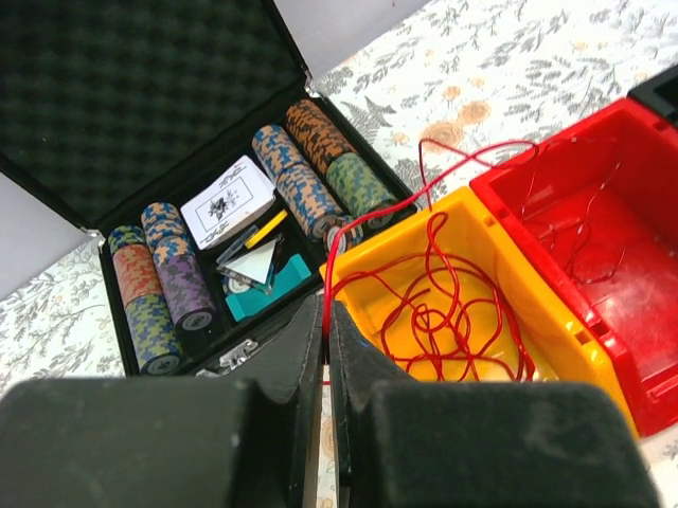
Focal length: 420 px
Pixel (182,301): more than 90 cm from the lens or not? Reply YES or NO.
NO.

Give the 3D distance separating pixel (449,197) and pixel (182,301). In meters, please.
0.242

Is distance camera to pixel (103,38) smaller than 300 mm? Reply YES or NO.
NO.

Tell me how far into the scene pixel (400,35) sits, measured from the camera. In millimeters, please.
493

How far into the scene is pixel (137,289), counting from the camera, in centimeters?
39.3

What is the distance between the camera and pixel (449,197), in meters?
0.288

